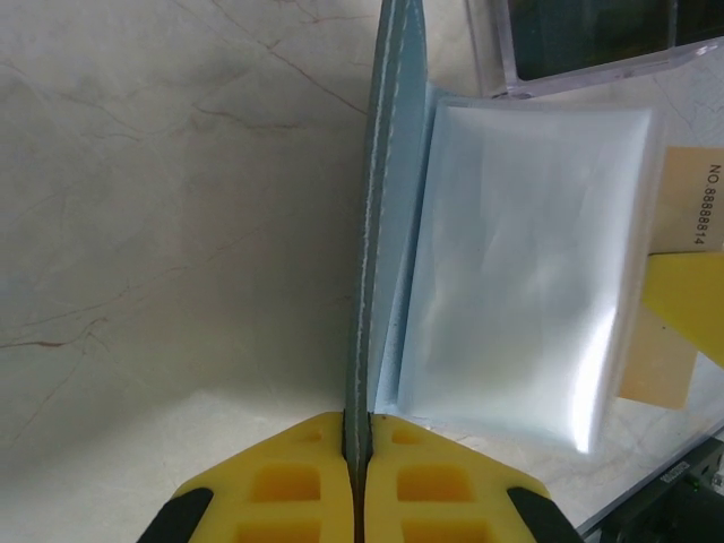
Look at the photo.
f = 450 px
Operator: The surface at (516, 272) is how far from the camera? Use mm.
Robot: Around 114 mm.
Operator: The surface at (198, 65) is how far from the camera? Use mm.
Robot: Around 90 mm.
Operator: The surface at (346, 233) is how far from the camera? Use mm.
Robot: Around 121 mm.
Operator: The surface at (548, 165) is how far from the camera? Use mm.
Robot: Around 109 mm.
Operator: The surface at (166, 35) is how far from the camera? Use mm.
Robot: Around 86 mm.
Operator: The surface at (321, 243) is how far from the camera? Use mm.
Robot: Around 117 mm.
